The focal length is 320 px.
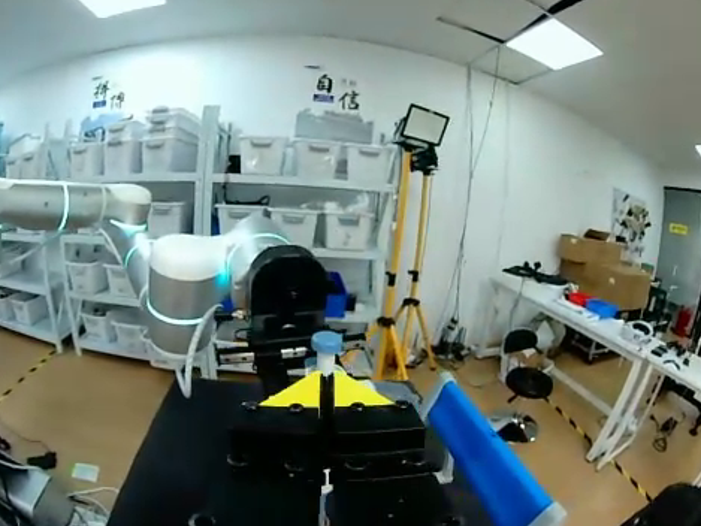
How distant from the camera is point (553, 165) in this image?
106.90 inches

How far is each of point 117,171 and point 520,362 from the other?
3.130m

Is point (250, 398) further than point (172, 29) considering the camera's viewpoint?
No

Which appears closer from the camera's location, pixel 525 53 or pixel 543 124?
pixel 525 53

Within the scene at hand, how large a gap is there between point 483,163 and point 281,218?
6.190ft

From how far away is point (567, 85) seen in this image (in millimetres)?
2141

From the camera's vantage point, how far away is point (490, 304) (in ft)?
9.106

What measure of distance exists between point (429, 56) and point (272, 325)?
9.344 ft

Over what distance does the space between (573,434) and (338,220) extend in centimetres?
213.9

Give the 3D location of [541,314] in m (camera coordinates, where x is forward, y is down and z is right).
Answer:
(2.805, 0.532, 1.986)

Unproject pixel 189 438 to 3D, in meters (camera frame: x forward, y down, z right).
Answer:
(0.543, 0.386, -0.343)

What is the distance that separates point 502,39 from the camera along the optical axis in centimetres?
174.2

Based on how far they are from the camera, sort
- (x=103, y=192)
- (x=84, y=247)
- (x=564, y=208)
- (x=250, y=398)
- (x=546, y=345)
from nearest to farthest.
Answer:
(x=103, y=192) → (x=250, y=398) → (x=84, y=247) → (x=546, y=345) → (x=564, y=208)

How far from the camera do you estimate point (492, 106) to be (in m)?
2.472

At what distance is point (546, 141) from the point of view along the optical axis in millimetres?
2648

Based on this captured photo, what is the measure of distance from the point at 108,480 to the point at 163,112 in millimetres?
2089

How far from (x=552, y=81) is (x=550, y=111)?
50.1cm

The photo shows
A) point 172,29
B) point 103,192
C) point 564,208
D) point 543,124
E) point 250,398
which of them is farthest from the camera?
point 564,208

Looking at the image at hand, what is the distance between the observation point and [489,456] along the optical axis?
0.959 ft

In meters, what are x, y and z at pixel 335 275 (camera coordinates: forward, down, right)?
(2.382, 0.095, -0.112)

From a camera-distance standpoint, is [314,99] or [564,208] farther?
[564,208]

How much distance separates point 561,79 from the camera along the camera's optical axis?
6.795 feet

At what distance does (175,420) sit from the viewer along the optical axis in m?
0.586
